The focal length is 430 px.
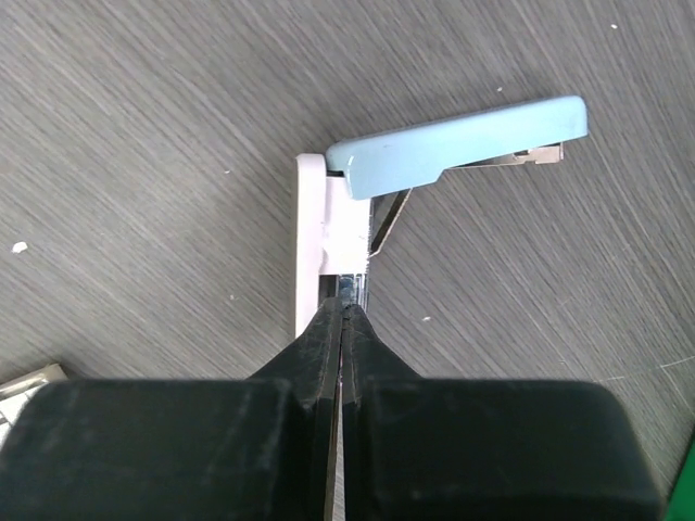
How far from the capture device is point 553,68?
18.3cm

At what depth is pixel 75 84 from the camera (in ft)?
0.49

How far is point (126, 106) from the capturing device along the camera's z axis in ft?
0.51

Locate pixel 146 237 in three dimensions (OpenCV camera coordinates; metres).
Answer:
(-0.082, -0.009, 0.171)

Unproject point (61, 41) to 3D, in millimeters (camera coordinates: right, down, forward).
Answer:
(-100, -76, 147)

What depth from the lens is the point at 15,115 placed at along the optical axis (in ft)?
0.49

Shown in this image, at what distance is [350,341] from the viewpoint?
0.341ft

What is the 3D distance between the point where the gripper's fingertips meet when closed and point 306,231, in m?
0.03

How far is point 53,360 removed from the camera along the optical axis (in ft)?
0.58

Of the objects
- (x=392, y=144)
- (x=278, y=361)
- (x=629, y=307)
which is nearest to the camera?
(x=278, y=361)

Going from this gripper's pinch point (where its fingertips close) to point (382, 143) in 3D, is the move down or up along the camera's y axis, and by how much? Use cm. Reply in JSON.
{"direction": "up", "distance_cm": 5.9}

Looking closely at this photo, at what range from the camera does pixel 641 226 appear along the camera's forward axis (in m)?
0.21

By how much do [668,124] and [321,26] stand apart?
16.9cm

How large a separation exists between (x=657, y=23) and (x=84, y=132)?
0.24 metres

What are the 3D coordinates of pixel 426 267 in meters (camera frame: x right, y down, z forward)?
(0.036, 0.003, 0.199)

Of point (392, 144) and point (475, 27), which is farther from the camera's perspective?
point (475, 27)

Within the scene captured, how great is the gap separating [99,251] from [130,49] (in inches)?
3.05

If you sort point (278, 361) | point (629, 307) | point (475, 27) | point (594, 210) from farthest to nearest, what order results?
point (629, 307) > point (594, 210) > point (475, 27) > point (278, 361)

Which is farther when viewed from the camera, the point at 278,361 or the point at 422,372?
the point at 422,372

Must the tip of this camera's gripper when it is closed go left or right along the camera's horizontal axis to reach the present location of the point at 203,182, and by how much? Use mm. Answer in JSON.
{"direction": "left", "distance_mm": 55}

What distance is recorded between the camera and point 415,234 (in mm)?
193

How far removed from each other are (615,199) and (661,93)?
51mm

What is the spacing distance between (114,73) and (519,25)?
16.0 cm

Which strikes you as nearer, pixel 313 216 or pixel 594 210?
pixel 313 216

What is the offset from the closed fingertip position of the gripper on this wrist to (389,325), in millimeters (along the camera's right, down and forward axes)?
(22, 13, 54)

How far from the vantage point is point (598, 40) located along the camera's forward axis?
0.599 ft

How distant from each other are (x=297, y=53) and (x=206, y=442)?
16.1cm
